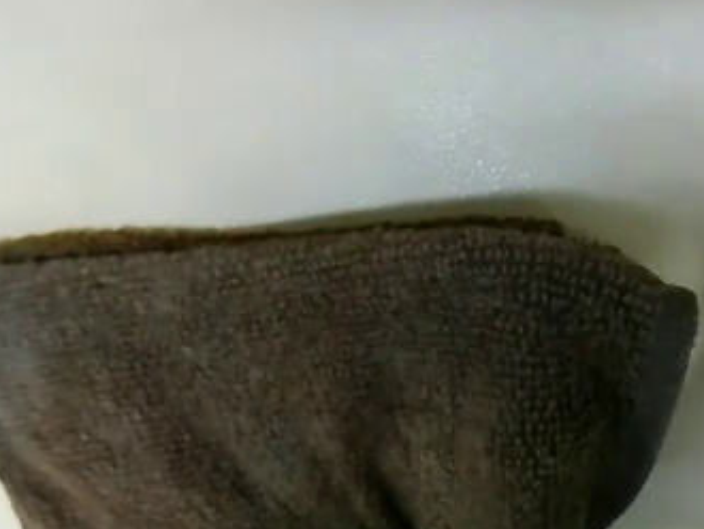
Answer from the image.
Based on this photo, what's the distance between point (677, 293) and the cloth at pixel (308, 414)?
Options: 3 inches | 1 inch
3 inches

how far point (645, 463) from point (513, 444)
Options: 1 inch | 2 inches
1 inch

please estimate depth for the cloth at pixel (308, 414)
Options: 5 inches | 3 inches | 2 inches | 9 inches
5 inches

Need depth of point (677, 293) from the camera.
Options: 5 inches | 1 inch | 2 inches
5 inches

Is the gap between the camera and point (101, 105) smaller than 10 inches?
Options: Yes | No
Yes

Could you tell me how far apart point (429, 323) and point (101, 105) really are?
Options: 1 inch | 2 inches | 3 inches
3 inches

Estimate the camera's range to point (513, 444).
Options: 2 inches | 10 inches | 5 inches
5 inches

